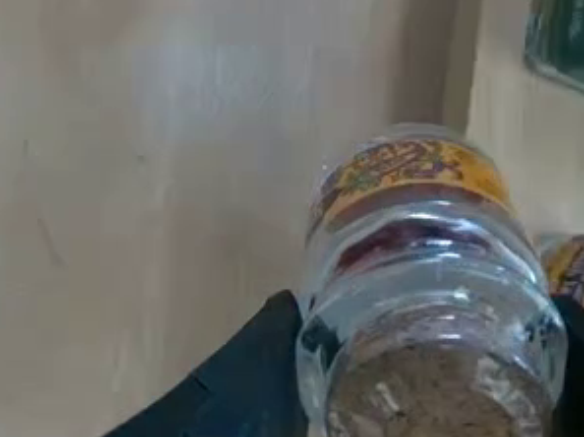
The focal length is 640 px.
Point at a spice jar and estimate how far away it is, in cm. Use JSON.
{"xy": [433, 337], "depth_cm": 7.9}
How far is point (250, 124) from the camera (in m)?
0.18
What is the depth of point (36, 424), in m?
0.16
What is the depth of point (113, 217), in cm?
16.5
